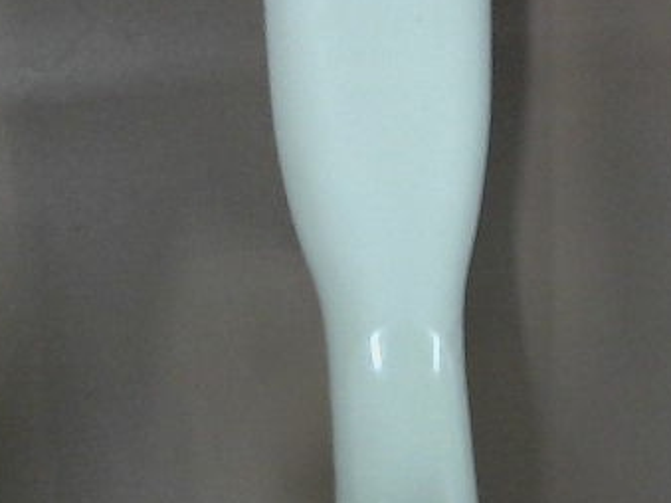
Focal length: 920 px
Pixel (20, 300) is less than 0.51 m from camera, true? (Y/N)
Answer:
Y
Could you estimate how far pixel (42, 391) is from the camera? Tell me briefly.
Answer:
Roughly 0.211 m from the viewpoint.
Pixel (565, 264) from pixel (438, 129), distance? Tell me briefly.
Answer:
0.075 m
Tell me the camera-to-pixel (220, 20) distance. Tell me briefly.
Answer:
Pixel (220, 20) sits about 0.208 m away.
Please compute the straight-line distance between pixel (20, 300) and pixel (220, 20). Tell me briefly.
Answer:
Somewhere around 0.077 m.
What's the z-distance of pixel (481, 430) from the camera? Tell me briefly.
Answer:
Maybe 0.216 m.
